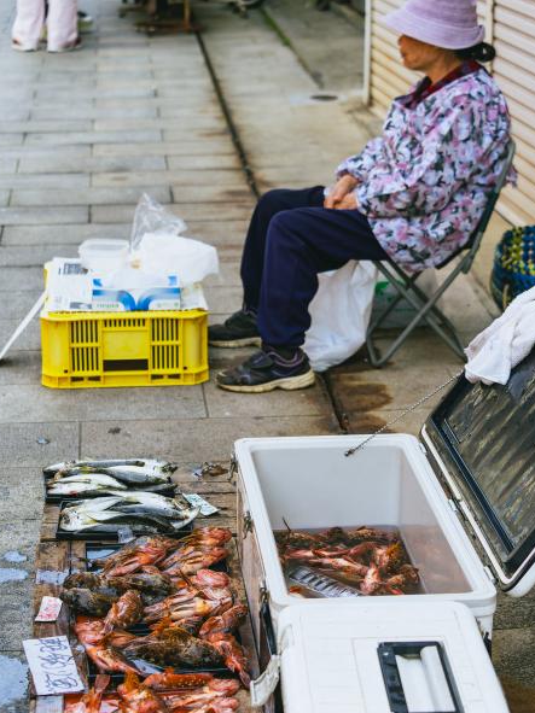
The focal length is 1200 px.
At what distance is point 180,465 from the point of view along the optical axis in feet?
15.1

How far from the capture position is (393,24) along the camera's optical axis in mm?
4819

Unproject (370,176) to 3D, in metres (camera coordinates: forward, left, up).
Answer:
(5.12, -0.44, 0.77)

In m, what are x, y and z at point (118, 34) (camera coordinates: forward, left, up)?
(14.16, 1.76, 3.82)

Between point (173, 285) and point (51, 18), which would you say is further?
point (51, 18)

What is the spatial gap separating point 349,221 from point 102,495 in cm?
181

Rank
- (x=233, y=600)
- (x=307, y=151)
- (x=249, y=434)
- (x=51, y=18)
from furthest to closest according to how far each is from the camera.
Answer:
(x=51, y=18), (x=307, y=151), (x=249, y=434), (x=233, y=600)

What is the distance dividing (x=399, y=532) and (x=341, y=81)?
866 cm

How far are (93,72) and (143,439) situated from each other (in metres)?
7.95

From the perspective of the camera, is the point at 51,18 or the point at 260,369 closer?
the point at 260,369

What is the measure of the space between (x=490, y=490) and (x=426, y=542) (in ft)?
0.77

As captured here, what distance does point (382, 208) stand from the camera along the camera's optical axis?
5.00m

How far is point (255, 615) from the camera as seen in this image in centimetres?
312

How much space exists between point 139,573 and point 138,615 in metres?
0.18

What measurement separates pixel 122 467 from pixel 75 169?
5051mm

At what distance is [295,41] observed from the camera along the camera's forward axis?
13.6 meters

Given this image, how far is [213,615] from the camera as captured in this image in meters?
3.18

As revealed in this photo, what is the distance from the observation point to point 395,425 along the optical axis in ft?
16.3

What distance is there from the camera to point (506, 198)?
7.51m

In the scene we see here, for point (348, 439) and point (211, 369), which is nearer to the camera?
point (348, 439)

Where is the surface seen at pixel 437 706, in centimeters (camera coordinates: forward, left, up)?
(242, -34, -71)

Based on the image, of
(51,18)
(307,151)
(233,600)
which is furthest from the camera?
(51,18)

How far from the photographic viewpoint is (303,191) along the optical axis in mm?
5567
